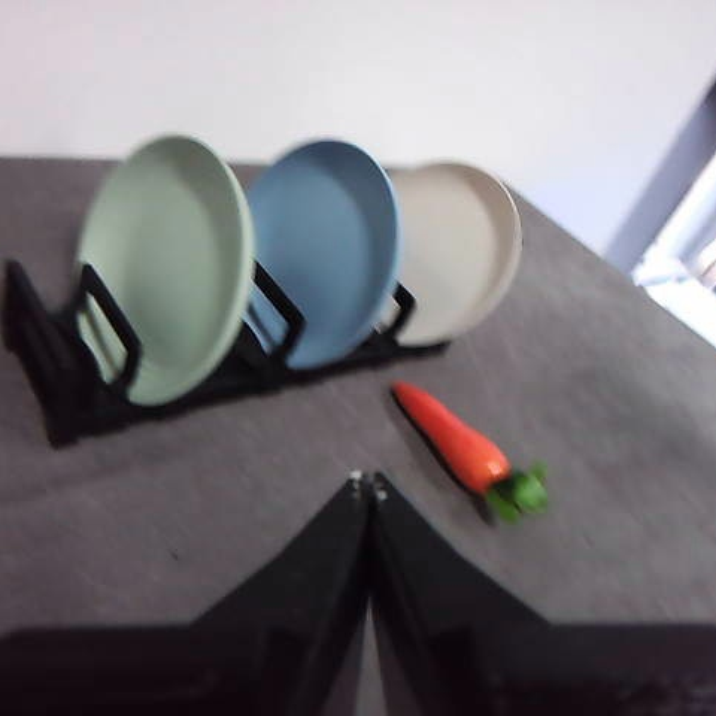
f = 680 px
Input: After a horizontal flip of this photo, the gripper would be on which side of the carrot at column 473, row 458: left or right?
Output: right
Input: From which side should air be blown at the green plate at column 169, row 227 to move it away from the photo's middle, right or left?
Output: right
